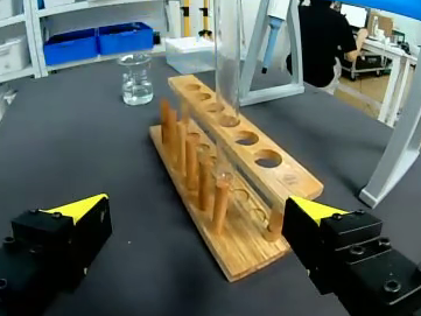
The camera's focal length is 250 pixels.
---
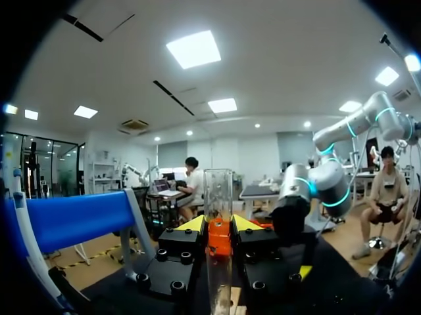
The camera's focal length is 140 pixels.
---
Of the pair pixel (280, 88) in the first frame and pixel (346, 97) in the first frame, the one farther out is pixel (346, 97) in the first frame.
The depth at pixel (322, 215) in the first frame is 9 cm.
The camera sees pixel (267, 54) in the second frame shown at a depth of 142 cm.
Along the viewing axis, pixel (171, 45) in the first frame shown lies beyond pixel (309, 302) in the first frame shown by 40 cm.
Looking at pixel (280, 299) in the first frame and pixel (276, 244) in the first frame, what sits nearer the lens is pixel (280, 299) in the first frame.
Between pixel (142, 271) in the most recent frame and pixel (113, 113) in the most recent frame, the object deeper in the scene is pixel (113, 113) in the most recent frame.
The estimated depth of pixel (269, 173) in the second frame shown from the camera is 501 cm.
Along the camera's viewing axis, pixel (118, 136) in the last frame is 404 cm out.
